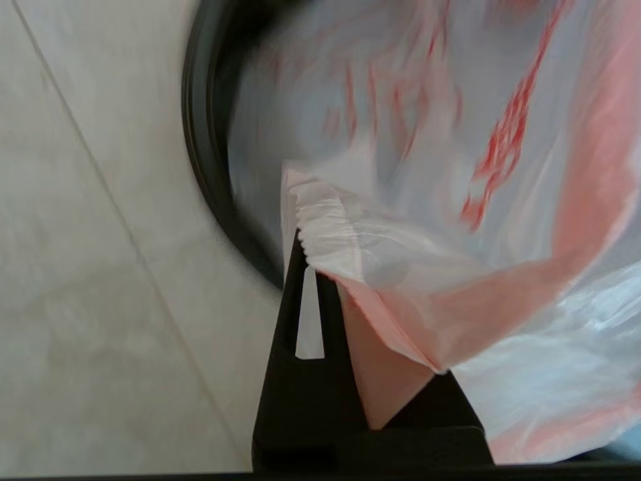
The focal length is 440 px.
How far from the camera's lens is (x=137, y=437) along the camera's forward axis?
20.26 inches

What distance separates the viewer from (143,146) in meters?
0.445

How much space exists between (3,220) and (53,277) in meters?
0.075

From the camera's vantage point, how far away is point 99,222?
446mm

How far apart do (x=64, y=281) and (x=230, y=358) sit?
209 millimetres

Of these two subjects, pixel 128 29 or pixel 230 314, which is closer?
pixel 128 29

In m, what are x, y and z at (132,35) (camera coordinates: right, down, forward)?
(-0.186, -0.202, 0.416)

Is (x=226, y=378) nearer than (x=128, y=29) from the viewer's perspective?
No

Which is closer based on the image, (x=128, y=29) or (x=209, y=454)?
(x=128, y=29)

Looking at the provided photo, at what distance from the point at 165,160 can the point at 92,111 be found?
0.083 metres

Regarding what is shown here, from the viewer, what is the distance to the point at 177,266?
48.3 cm

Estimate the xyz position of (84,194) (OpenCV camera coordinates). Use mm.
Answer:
(-246, -48, 436)

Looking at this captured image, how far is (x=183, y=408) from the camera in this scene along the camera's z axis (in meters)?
0.526

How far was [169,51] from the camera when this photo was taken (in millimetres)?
432

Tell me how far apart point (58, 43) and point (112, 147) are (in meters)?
0.103

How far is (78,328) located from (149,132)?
230 millimetres

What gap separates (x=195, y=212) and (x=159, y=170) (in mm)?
59

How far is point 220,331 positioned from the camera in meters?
0.519

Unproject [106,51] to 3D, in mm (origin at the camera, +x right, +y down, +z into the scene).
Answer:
(-210, -185, 411)

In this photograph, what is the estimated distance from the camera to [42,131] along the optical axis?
0.409 metres

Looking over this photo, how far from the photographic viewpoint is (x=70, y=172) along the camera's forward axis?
1.399 feet
